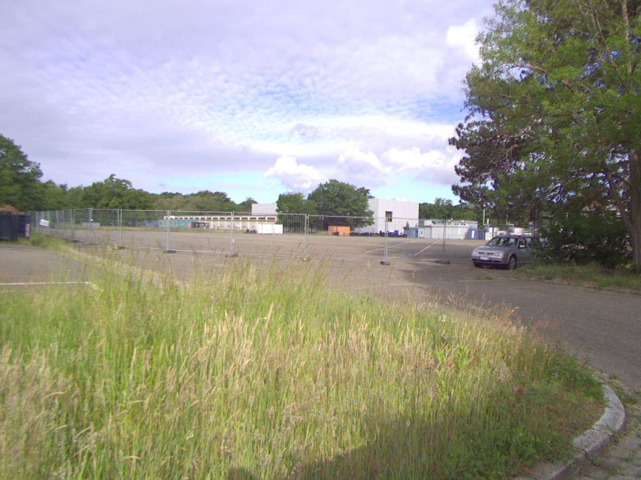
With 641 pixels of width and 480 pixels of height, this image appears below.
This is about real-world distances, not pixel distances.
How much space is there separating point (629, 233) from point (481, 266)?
5560 mm

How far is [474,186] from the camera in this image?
23.3 m

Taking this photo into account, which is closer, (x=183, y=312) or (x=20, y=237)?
(x=183, y=312)

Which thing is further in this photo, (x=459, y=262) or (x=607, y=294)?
(x=459, y=262)

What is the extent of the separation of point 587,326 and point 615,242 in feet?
35.1

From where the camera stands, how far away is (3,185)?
79.0 m

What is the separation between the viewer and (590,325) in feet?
24.5

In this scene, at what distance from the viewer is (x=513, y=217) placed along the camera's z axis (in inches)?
917

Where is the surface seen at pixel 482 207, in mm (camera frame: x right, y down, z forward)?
(8379, -1624, 23227)

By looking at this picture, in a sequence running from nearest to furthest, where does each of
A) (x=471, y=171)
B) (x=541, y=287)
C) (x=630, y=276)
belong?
1. (x=541, y=287)
2. (x=630, y=276)
3. (x=471, y=171)

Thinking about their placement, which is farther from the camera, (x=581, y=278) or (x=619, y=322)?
(x=581, y=278)

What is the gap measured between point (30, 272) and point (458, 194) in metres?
21.4

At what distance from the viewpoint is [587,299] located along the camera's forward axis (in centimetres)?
1035

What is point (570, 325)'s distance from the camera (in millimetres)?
7520

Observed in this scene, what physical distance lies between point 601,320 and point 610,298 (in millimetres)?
3569

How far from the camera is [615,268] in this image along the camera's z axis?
1539 cm

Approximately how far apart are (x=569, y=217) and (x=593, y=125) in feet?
12.5

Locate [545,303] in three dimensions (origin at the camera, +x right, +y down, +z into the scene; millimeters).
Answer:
(4778, 1299, 9504)

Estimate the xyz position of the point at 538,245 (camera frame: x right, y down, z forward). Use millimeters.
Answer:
(8789, 208, 18090)

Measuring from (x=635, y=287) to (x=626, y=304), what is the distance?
12.0ft

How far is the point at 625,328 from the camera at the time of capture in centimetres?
732

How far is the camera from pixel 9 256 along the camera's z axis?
1653cm

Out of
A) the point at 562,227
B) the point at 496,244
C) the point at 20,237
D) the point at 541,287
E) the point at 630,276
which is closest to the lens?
the point at 541,287
